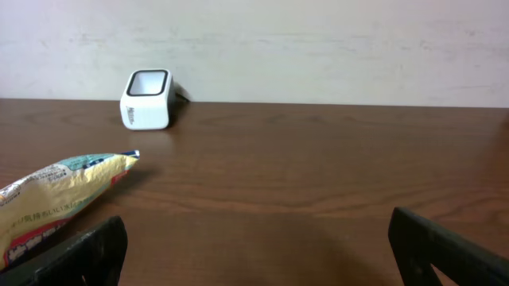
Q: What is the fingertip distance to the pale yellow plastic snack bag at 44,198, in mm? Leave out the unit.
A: 255
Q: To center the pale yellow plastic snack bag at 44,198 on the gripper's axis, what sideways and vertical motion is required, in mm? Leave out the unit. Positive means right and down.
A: -203, 82
